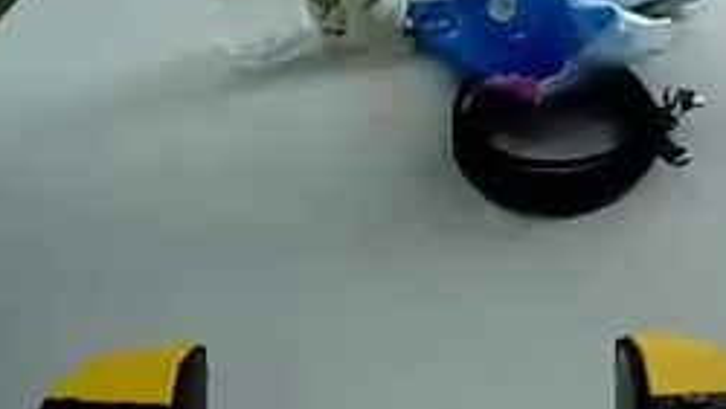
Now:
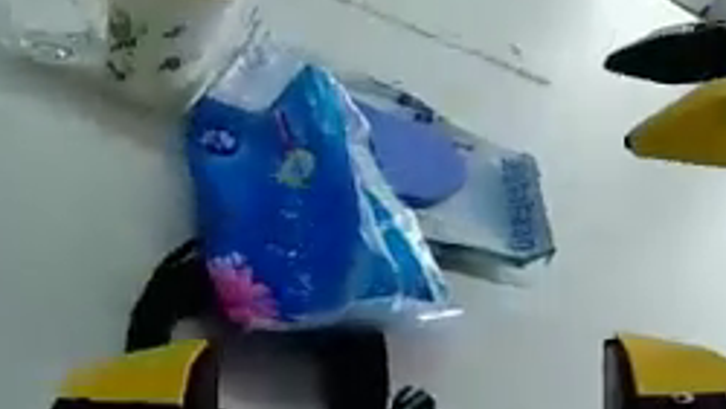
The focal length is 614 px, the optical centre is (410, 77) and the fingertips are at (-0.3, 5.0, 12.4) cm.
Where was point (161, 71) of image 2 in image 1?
[367, 8]
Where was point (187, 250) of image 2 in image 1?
[463, 97]
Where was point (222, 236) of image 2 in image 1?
[480, 73]
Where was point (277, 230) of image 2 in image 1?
[515, 48]
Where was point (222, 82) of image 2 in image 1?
out of view
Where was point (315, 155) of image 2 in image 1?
out of view
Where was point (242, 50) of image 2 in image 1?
out of view
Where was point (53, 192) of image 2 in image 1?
[343, 125]
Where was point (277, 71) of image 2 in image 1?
out of view
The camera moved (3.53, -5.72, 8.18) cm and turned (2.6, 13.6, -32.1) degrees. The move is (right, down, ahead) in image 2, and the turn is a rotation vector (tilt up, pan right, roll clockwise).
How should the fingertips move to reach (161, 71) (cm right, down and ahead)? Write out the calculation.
In image 1: (367, 8)
Lens distortion: too large to triangulate
Depth by eye ≈ 29.1 cm
Right of the camera ≈ -12.5 cm
Down from the camera ≈ -0.3 cm
From the fingertips = (right, down, depth) − fingertips = (-12.5, -0.3, 29.1) − (-0.3, 5.0, 12.4) = (-12.2, -5.3, 16.7) cm
Between the fingers? no
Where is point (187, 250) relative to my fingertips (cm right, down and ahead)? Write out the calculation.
In image 1: (463, 97)
Lens distortion: too large to triangulate
Depth by eye ≈ 23.0 cm
Right of the camera ≈ -9.0 cm
Down from the camera ≈ 7.1 cm
From the fingertips = (right, down, depth) − fingertips = (-9.0, 7.1, 23.0) − (-0.3, 5.0, 12.4) = (-8.7, 2.1, 10.6) cm
Between the fingers? no
